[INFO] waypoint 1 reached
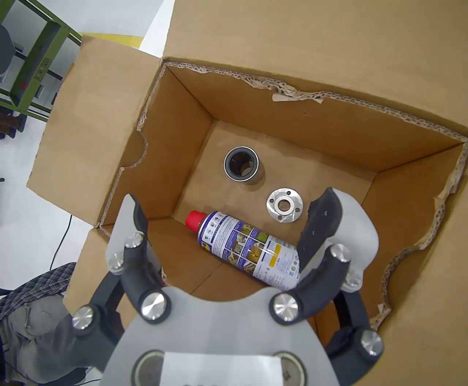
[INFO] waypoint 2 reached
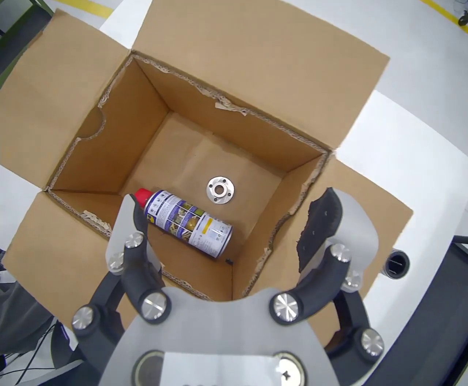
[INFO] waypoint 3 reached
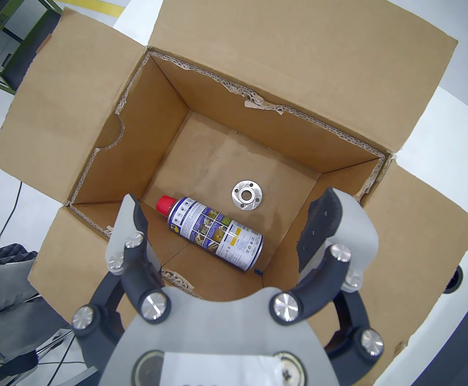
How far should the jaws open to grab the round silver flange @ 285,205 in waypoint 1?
5.9 centimeters

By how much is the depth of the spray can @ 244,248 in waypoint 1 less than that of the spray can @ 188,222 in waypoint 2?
5.6 centimeters

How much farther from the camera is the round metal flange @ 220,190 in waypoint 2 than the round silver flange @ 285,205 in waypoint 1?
7.4 centimeters

